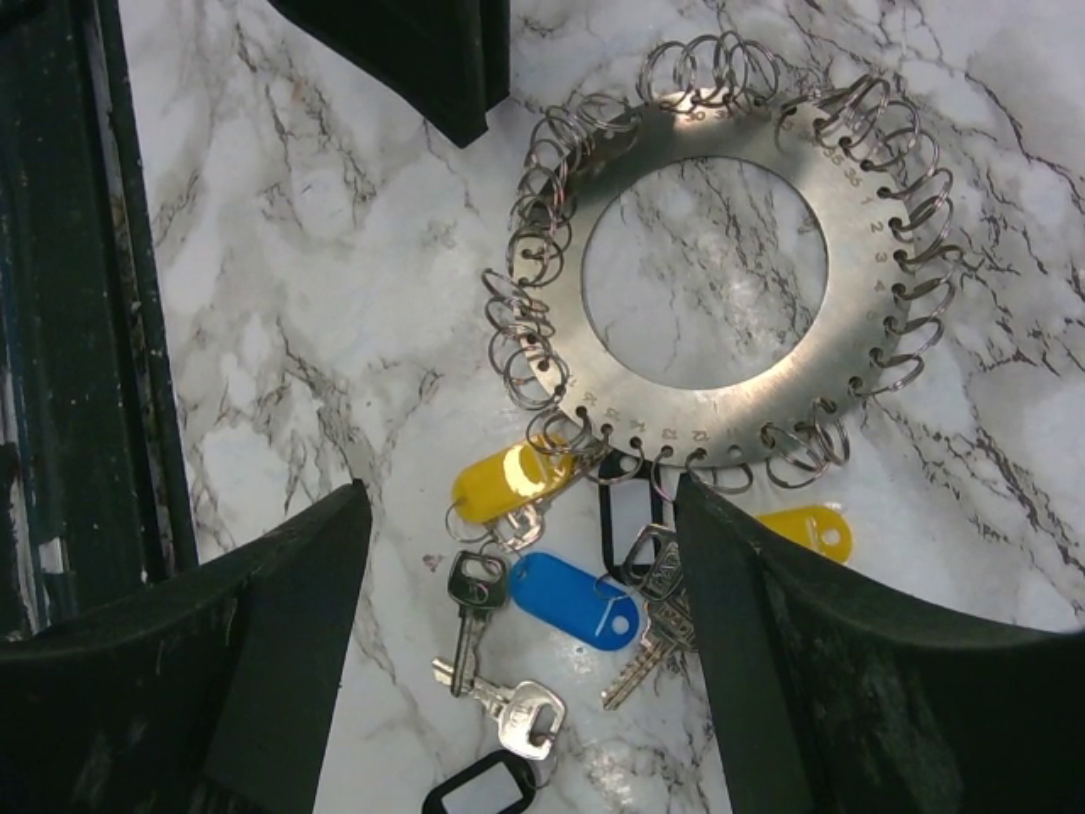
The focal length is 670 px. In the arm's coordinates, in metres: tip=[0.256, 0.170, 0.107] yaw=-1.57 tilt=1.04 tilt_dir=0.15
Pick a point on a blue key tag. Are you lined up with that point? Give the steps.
Blue key tag: pixel (551, 589)
Spot straight below the gripper: (597, 503)
Error right in the image ≈ -0.017 m
Error up in the image ≈ -0.030 m
Image right, in the arm's axes = (cos(yaw), sin(yaw)) = (cos(-1.57), sin(-1.57)) = (0.001, -1.000)
Image up, in the arm's axes = (-sin(yaw), cos(yaw)) = (1.000, 0.001)
Move = error right * image right + error up * image up = -0.017 * (0.001, -1.000) + (-0.030) * (1.000, 0.001) = (-0.030, 0.017) m
Goal = tip + move = (0.256, 0.170) + (-0.030, 0.017) = (0.226, 0.187) m
Distance to move = sqrt((-0.030)^2 + 0.017^2) = 0.034 m
Lined up (within 0.02 m)? 0.034 >= 0.02, so no
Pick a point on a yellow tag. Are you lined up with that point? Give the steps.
Yellow tag: pixel (517, 475)
Spot straight below the gripper: (597, 503)
Error right in the image ≈ -0.030 m
Error up in the image ≈ 0.011 m
Image right, in the arm's axes = (cos(yaw), sin(yaw)) = (cos(-1.57), sin(-1.57)) = (0.001, -1.000)
Image up, in the arm's axes = (-sin(yaw), cos(yaw)) = (1.000, 0.001)
Move = error right * image right + error up * image up = -0.030 * (0.001, -1.000) + 0.011 * (1.000, 0.001) = (0.011, 0.030) m
Goal = tip + move = (0.256, 0.170) + (0.011, 0.030) = (0.267, 0.200) m
Distance to move = sqrt(0.011^2 + 0.030^2) = 0.032 m
Lined up (within 0.02 m)? 0.032 >= 0.02, so no
